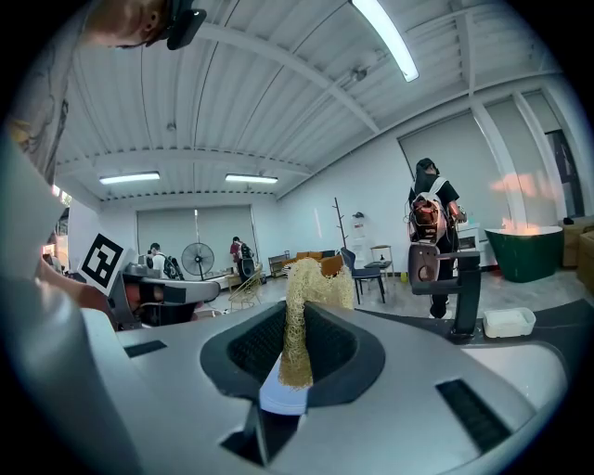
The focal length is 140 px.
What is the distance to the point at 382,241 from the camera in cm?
237.9

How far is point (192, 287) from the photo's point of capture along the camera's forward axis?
0.151 metres

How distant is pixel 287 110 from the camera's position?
1.620 metres

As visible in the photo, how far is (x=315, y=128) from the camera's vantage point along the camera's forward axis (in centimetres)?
206.2

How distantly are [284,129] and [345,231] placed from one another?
2322 mm

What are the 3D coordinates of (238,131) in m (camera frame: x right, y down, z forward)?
(-0.901, -1.583, 1.794)

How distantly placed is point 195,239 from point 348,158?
431.2 centimetres

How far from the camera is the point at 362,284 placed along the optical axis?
2.285 m

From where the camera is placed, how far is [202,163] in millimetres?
2302

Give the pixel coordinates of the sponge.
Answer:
(300, 312)

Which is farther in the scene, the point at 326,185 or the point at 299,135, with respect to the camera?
the point at 326,185

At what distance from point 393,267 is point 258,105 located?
3.057m

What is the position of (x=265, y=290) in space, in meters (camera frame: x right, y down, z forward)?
(-0.704, 1.333, 3.071)

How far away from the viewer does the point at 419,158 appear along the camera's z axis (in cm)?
177.8

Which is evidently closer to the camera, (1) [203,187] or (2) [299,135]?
(2) [299,135]

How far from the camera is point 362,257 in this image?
2397 millimetres

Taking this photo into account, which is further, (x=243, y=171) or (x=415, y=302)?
(x=243, y=171)

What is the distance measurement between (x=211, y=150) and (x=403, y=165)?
340.2cm
